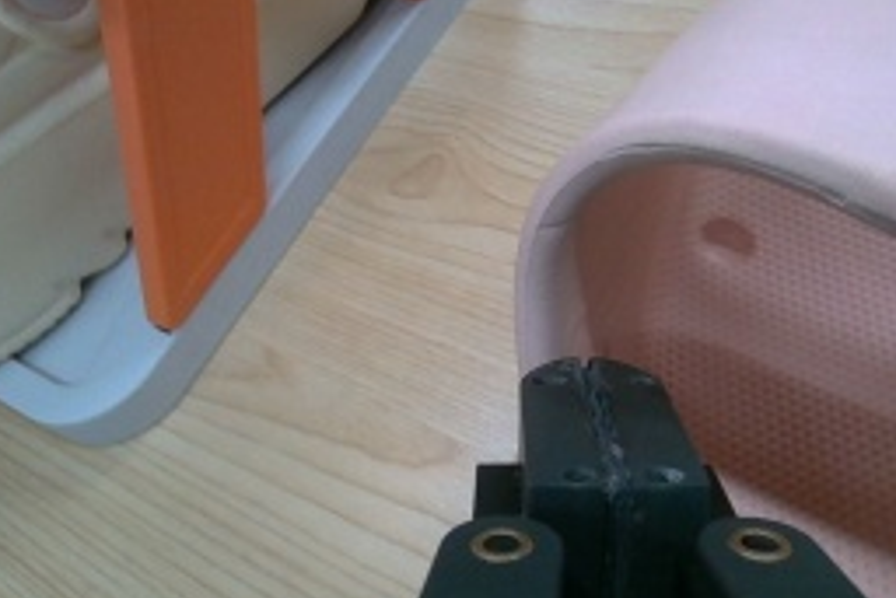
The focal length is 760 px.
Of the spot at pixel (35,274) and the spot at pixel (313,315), the spot at pixel (35,274) is higher.
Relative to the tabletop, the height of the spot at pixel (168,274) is 0.024 meters.
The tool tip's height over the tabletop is 0.038 meters.
